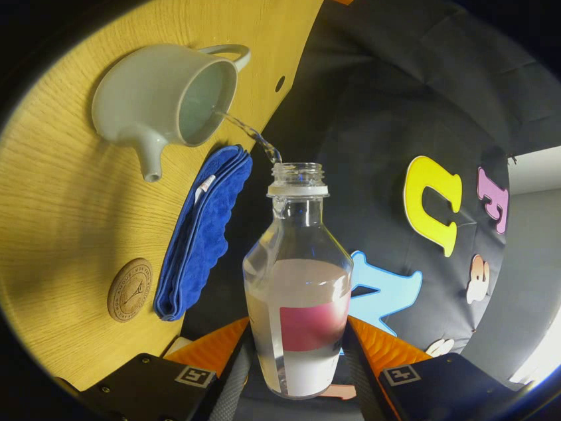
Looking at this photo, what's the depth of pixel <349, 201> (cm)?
44.9 centimetres
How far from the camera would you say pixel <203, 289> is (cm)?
39.4 centimetres
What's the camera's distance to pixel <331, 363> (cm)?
8.8 centimetres
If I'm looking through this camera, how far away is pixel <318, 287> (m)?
0.076 metres
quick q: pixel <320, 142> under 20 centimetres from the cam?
no
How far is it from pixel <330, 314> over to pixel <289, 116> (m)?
0.527 metres
